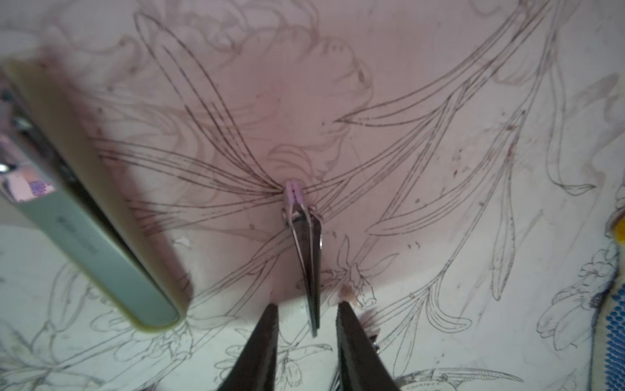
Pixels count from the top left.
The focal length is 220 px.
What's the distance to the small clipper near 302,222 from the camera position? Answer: The small clipper near 302,222 sits about 83 mm away.
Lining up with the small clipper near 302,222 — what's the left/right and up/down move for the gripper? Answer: 3 mm left and 41 mm up.
